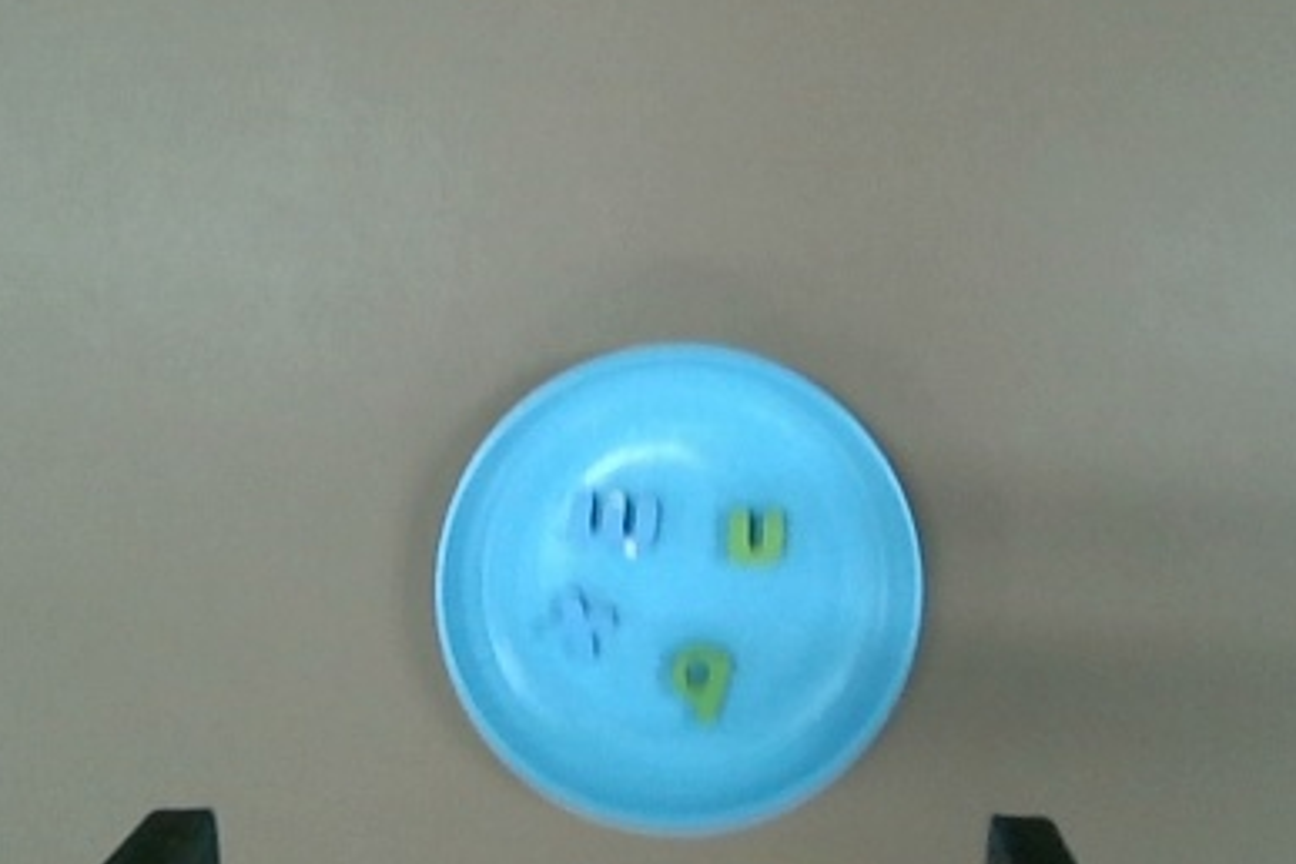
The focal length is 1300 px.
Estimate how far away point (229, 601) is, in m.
0.551
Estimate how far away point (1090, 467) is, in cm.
56.3
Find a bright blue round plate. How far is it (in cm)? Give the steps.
Location: (678, 567)
Opposite edges: (679, 346), (679, 832)
Apparent size = 832 - 346 = 486 px
Physical size ≈ 20.1 cm
Depth = focal length * physical size / apparent size = 1300 * 20.1 / 486 = 53.8 cm
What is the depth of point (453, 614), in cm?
53.3
